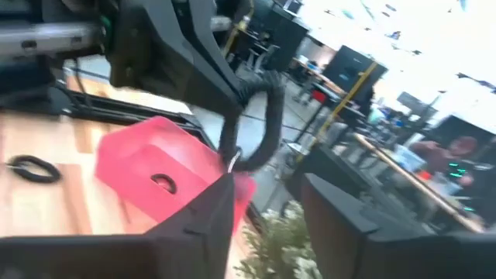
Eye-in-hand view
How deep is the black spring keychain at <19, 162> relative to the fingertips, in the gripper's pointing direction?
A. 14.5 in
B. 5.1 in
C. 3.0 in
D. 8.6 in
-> D
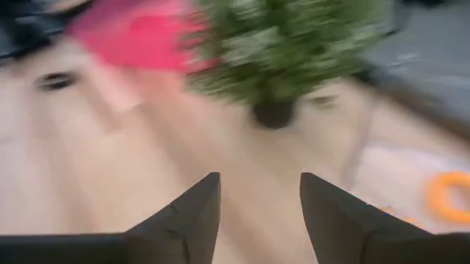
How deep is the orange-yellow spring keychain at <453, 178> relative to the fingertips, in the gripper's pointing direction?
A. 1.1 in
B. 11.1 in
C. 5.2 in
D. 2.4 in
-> C
